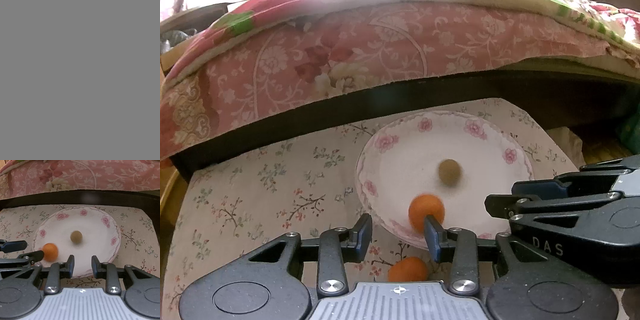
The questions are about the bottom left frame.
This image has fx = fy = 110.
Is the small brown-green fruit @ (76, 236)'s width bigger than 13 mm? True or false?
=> true
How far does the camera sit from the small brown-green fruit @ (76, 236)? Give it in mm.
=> 220 mm
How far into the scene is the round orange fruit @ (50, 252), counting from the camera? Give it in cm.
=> 19.1 cm
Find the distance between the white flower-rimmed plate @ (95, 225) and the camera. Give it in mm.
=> 252 mm
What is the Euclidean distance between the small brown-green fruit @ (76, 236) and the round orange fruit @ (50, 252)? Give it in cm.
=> 6.2 cm
